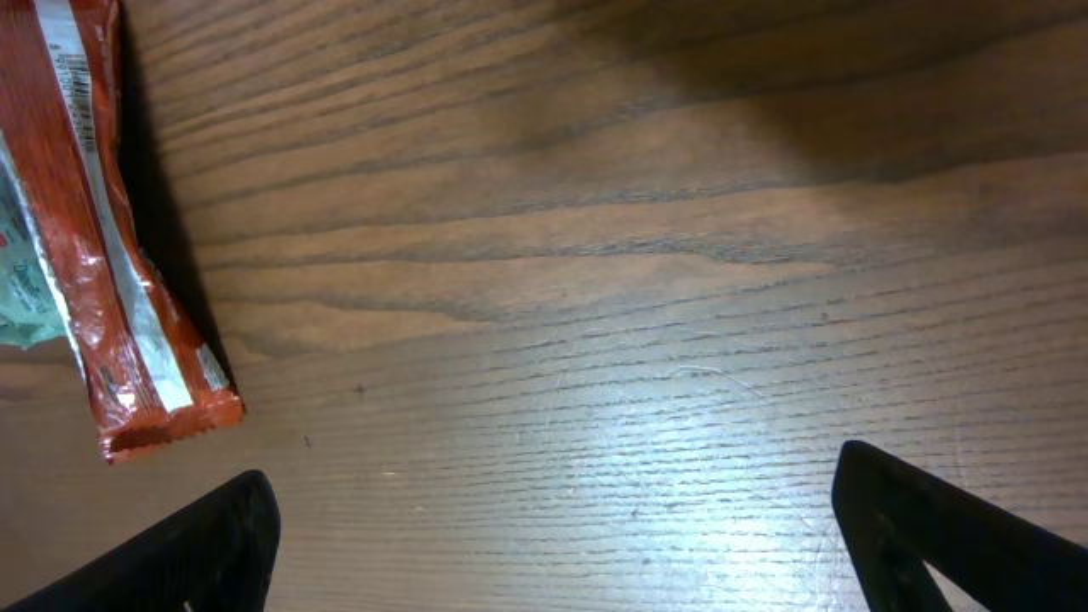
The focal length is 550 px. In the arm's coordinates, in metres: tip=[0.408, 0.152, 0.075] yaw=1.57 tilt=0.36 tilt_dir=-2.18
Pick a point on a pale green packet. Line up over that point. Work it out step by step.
Pale green packet: pixel (31, 323)
Going straight down, the gripper lands at: (620, 358)
Gap right in the picture ≈ -0.217 m
Gap up in the picture ≈ 0.001 m
Picture right, in the arm's axes = (cos(yaw), sin(yaw)) = (cos(1.57), sin(1.57)) = (0.001, 1.000)
Picture up, in the arm's axes = (-sin(yaw), cos(yaw)) = (-1.000, 0.001)
Move = gap right · picture right + gap up · picture up = -0.217 · (0.001, 1.000) + 0.001 · (-1.000, 0.001) = (-0.001, -0.217) m
New position = tip + move = (0.408, 0.152) + (-0.001, -0.217) = (0.407, -0.065) m
Distance to move = √((-0.001)² + (-0.217)²) = 0.217 m
Lined up already (within 0.02 m)? 0.217 ≥ 0.02, so no
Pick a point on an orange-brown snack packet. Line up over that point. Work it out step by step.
Orange-brown snack packet: pixel (164, 396)
Going straight down, the gripper lands at: (620, 358)
Gap right in the picture ≈ -0.166 m
Gap up in the picture ≈ -0.025 m
Picture right, in the arm's axes = (cos(yaw), sin(yaw)) = (cos(1.57), sin(1.57)) = (0.001, 1.000)
Picture up, in the arm's axes = (-sin(yaw), cos(yaw)) = (-1.000, 0.001)
Move = gap right · picture right + gap up · picture up = -0.166 · (0.001, 1.000) + (-0.025) · (-1.000, 0.001) = (0.025, -0.166) m
New position = tip + move = (0.408, 0.152) + (0.025, -0.166) = (0.433, -0.014) m
Distance to move = √(0.025² + (-0.166)²) = 0.168 m
Lined up already (within 0.02 m)? 0.168 ≥ 0.02, so no
